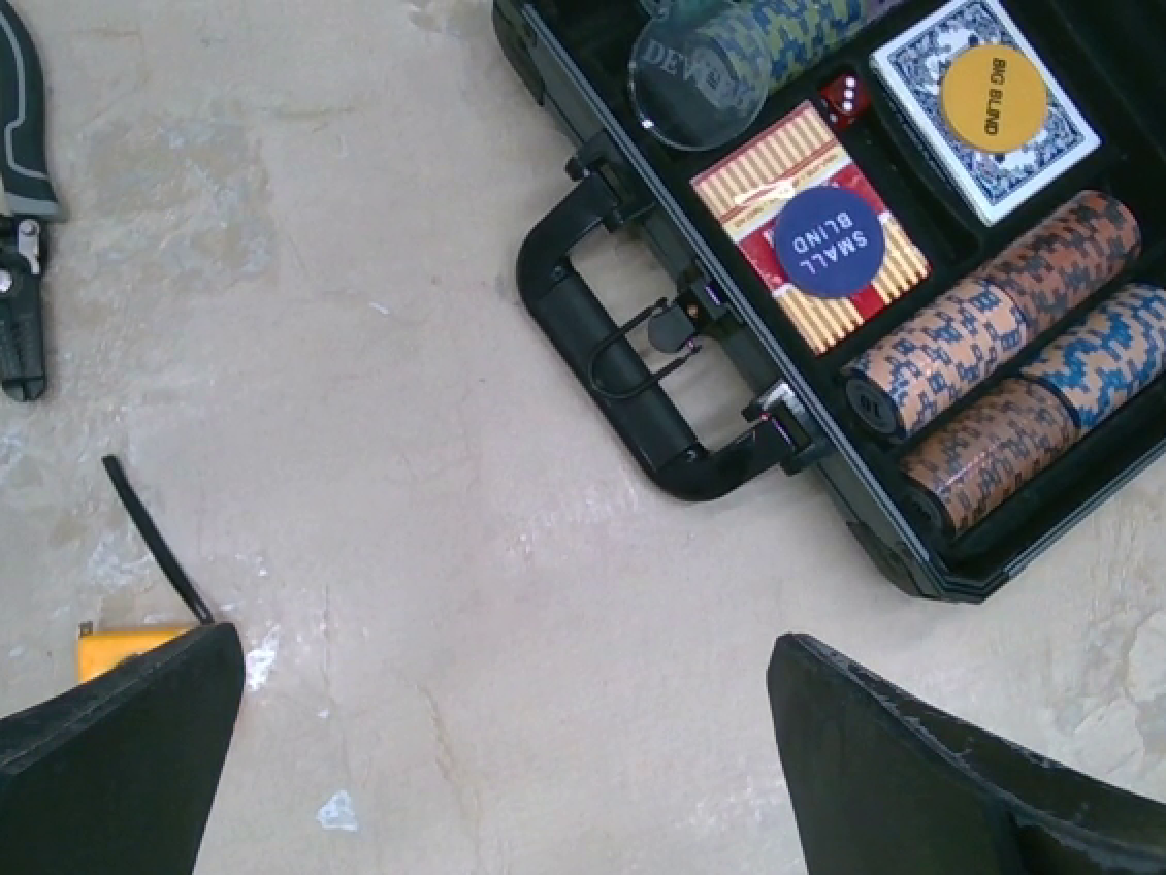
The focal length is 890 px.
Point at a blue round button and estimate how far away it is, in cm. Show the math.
Position in the image: (830, 242)
Endpoints: (774, 243), (884, 243)
Size in pixels = 884 − 774 = 110 px
True size ≈ 4.8 cm
Depth = focal length × true size / size in pixels = 890 × 4.8 / 110 = 38.8 cm
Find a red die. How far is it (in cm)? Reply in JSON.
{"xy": [843, 93], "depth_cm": 38.4}
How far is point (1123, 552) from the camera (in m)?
0.41
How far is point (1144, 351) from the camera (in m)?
0.37
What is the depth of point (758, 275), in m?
0.37
